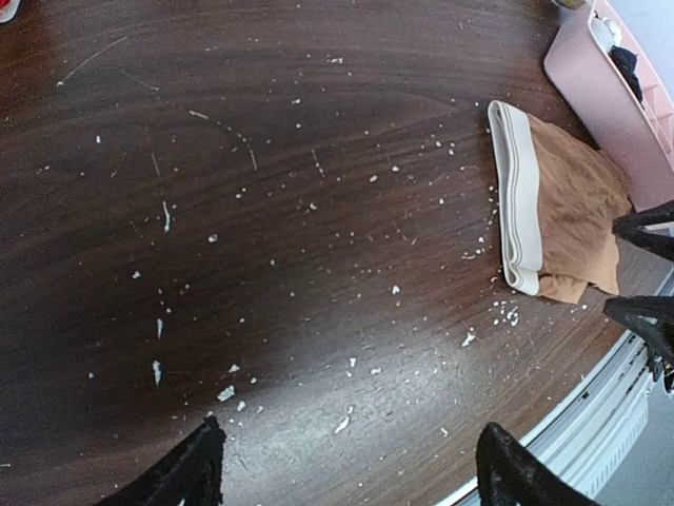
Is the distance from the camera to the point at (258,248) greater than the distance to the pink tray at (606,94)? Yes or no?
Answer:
No.
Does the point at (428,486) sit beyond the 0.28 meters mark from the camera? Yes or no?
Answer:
No.
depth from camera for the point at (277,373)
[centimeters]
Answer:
Roughly 17.9 centimeters.
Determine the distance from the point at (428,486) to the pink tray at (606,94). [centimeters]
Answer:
Roughly 41.9 centimeters.
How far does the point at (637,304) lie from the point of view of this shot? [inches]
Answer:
Roughly 6.1 inches.
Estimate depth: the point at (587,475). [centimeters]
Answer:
Roughly 27.0 centimeters.
